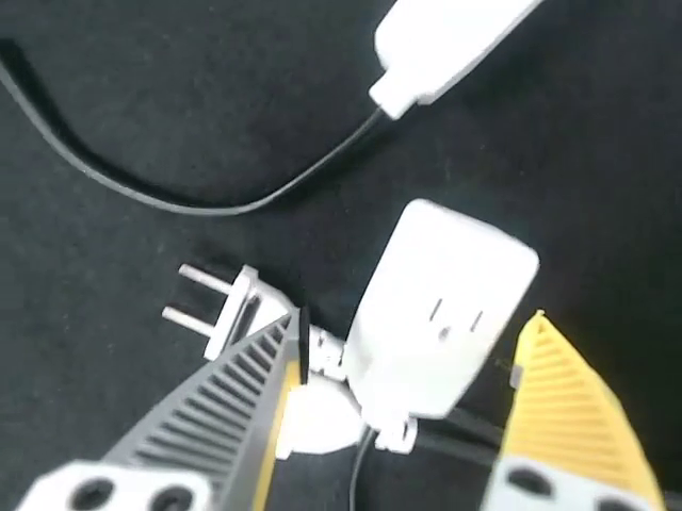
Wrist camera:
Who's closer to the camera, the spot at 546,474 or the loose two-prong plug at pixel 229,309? the spot at 546,474
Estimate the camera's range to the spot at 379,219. 128mm
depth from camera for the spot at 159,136 127mm
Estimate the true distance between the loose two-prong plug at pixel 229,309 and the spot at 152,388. 39mm
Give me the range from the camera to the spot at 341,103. 124mm
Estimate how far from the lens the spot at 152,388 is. 137mm
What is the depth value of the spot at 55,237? 132mm
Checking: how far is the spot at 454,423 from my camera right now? 134mm
